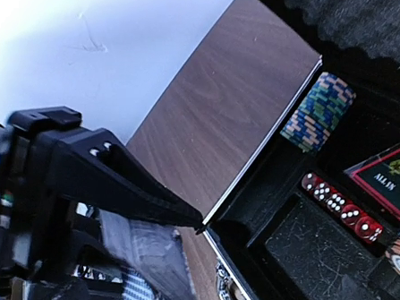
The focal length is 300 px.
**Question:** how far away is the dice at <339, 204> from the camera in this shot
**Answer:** 21.6 cm

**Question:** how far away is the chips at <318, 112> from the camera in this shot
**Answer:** 24.3 cm

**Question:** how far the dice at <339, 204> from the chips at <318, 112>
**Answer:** 7.8 cm

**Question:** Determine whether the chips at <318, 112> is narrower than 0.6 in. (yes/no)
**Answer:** no

